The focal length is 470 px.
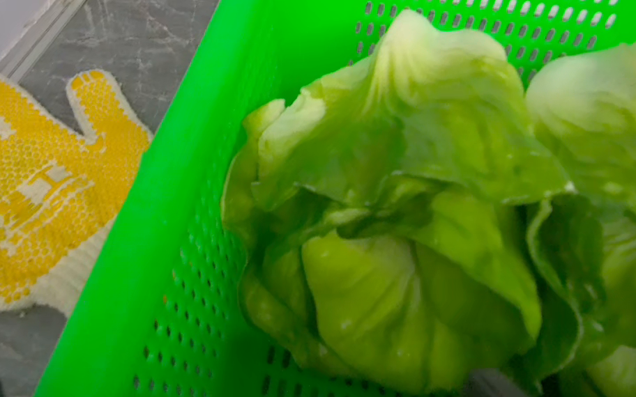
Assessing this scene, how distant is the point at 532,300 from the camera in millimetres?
152

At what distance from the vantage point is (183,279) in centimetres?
15.1

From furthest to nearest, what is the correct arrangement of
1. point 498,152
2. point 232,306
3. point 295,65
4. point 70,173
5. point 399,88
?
point 295,65 > point 70,173 > point 232,306 > point 399,88 > point 498,152

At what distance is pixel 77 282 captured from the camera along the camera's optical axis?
208 millimetres

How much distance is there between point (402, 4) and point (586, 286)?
0.187m

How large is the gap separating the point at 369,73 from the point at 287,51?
98mm

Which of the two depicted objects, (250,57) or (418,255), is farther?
(250,57)

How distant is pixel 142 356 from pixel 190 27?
277mm

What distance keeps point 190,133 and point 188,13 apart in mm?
235

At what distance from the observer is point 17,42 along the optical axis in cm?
35.2

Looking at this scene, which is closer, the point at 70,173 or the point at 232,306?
the point at 232,306

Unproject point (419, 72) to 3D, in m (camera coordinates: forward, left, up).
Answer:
(0.191, -0.038, 0.047)

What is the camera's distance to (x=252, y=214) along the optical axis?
0.608 feet

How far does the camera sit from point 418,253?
0.188 metres

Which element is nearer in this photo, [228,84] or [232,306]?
[228,84]

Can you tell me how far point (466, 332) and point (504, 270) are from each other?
0.046 metres

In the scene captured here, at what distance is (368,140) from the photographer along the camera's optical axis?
0.514 feet

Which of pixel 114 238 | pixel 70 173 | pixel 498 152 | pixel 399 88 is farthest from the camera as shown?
pixel 70 173

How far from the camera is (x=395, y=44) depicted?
0.202 metres

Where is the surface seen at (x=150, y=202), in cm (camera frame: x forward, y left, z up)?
(13.7, 5.1, -0.1)

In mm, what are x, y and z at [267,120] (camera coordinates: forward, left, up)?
(218, 24, 35)

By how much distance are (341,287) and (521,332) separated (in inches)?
2.37

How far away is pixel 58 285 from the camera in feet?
0.671
